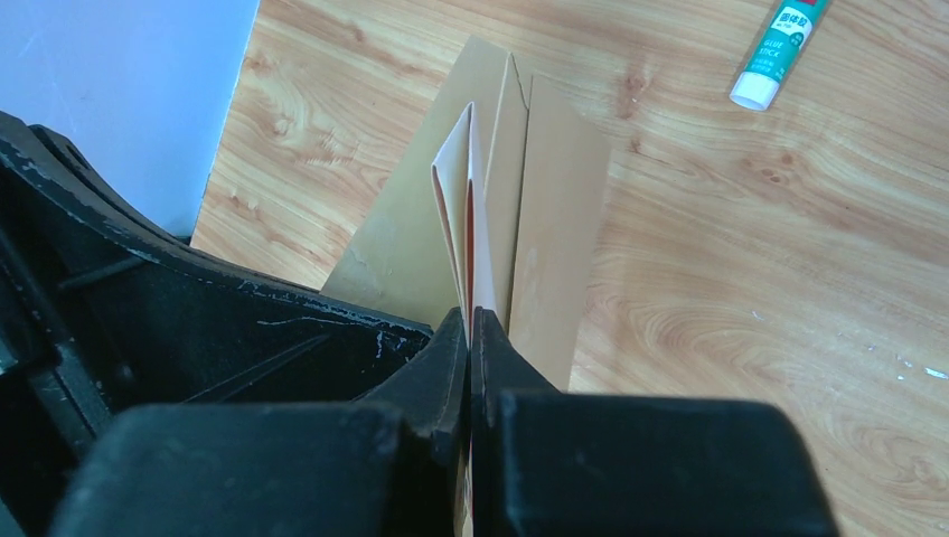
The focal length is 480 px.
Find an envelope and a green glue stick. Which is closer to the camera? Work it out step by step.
Envelope: pixel (396, 274), depth ≈ 14.8 cm
Green glue stick: pixel (749, 95), depth ≈ 24.5 cm
Comparison: 14.8 < 24.5
Answer: envelope
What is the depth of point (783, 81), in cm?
25.2
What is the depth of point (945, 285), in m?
0.230
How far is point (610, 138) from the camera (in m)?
0.292
